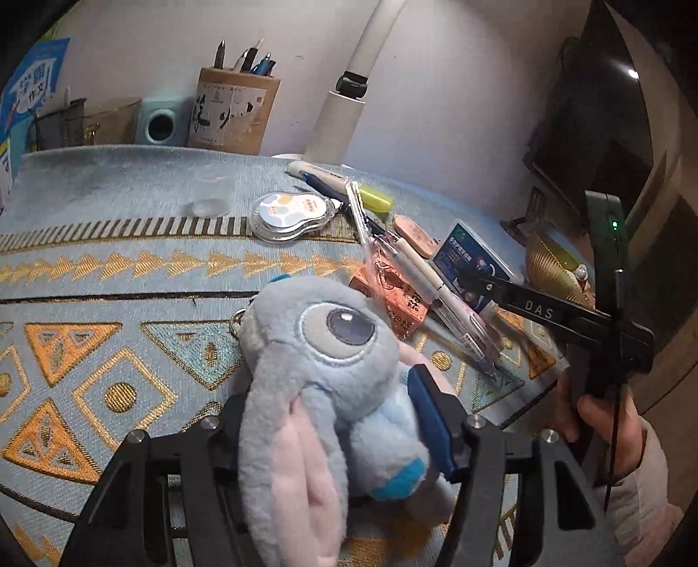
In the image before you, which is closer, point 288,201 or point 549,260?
point 288,201

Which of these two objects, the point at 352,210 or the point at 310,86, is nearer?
the point at 352,210

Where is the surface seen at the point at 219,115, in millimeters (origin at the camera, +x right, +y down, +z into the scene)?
(-121, -180, 196)

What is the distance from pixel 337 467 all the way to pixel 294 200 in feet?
0.633

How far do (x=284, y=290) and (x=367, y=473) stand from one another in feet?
0.239

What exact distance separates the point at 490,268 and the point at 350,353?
0.511ft

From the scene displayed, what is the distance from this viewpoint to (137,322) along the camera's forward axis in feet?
0.367

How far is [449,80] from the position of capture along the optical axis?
0.944 feet

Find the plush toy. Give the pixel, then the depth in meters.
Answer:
(322, 384), 0.079 meters

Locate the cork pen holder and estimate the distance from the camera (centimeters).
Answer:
[234, 111], 19.8 centimeters

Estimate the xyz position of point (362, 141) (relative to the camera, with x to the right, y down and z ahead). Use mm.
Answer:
(29, -232, 347)

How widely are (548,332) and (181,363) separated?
36.4 centimetres

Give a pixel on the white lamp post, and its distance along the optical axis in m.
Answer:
(349, 99), 0.228 m

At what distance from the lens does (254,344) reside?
0.094 metres

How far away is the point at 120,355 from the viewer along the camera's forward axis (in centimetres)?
9.7

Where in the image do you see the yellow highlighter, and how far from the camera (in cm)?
(377, 196), 24.5 cm

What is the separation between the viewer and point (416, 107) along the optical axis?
32.1cm

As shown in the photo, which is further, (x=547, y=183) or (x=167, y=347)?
(x=547, y=183)

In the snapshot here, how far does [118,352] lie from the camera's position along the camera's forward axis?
0.319 ft

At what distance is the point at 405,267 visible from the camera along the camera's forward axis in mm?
182

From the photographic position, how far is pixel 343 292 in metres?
0.109
